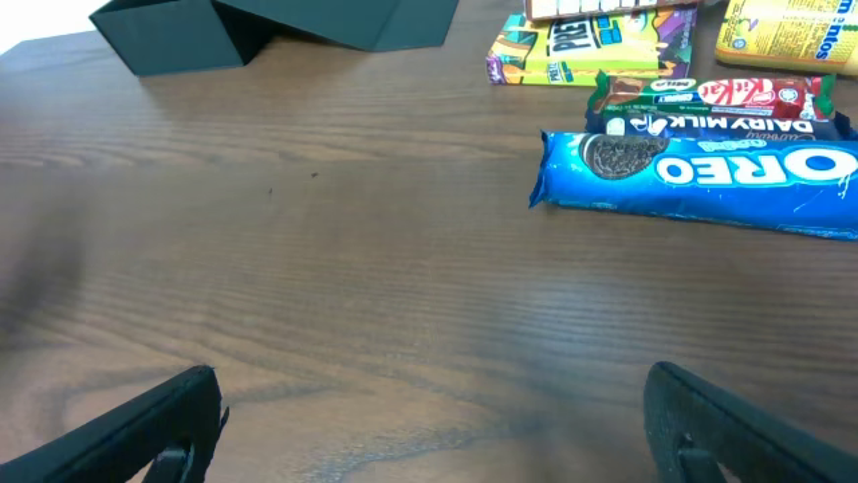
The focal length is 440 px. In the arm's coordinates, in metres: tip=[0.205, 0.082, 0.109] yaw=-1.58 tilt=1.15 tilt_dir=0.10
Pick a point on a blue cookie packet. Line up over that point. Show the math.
Blue cookie packet: at (760, 183)
Going straight down, the gripper lands: below the picture
Offset right in the picture ≈ 0.150 m
Offset up in the picture ≈ 0.125 m
Picture right, in the arm's axes = (cos(yaw), sin(yaw)) = (cos(-1.58), sin(-1.58)) = (-0.009, -1.000)
Picture up, in the arm's axes = (-sin(yaw), cos(yaw)) = (1.000, -0.009)
Move = offset right × picture right + offset up × picture up = 0.150 × (-0.009, -1.000) + 0.125 × (1.000, -0.009) = (0.124, -0.151) m
New position = tip + move = (0.205, 0.082) + (0.124, -0.151) = (0.329, -0.069) m
Length of the move = √(0.124² + (-0.151)²) = 0.195 m
Lined up already (within 0.02 m)? 0.195 ≥ 0.02, so no
